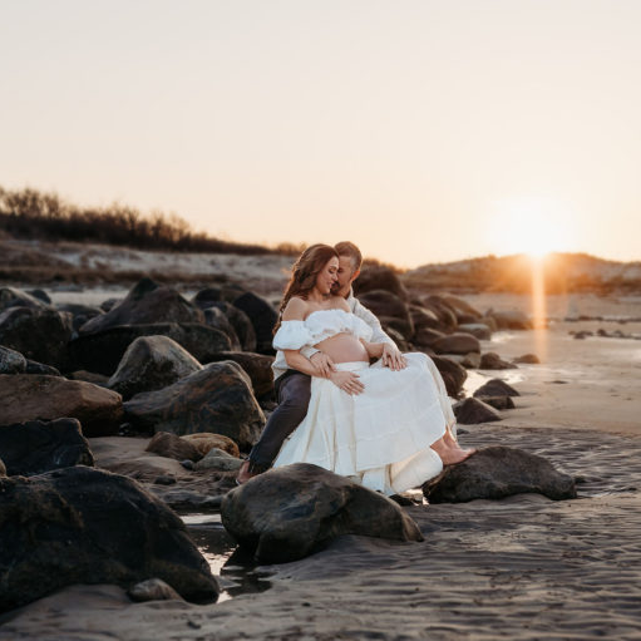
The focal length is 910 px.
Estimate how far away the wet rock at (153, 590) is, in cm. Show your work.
Edges: (126, 592), (174, 589)
True span ≈ 20.7 cm
Span in the image = √((174 − 126)² + (592 − 589)²) = 48 px
Depth = focal length × true span ÷ span in the image = 910 × 20.7 ÷ 48 = 392.4 cm
